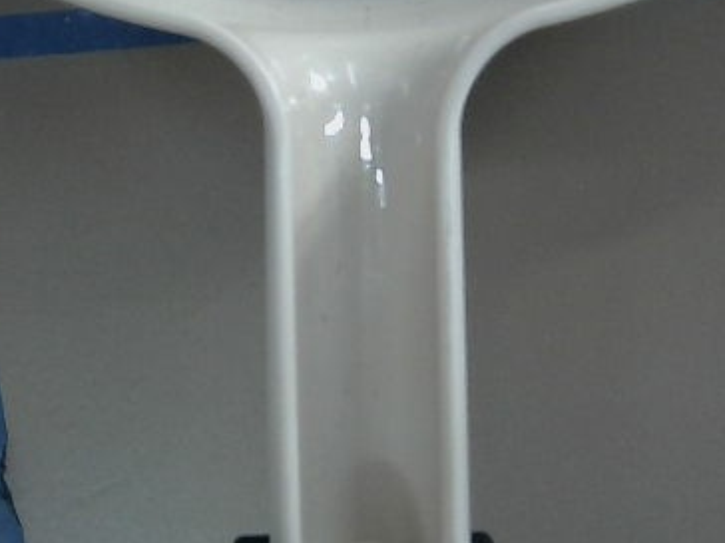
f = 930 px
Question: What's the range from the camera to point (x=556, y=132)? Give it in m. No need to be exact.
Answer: 0.23 metres.

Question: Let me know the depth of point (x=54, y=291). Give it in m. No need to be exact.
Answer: 0.23 metres.

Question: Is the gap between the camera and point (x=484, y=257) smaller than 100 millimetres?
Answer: No.

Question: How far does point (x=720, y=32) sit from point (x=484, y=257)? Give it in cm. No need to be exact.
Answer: 8 centimetres.

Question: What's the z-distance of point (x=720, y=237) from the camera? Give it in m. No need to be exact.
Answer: 0.24 metres.

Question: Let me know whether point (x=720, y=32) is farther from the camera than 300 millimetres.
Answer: No.

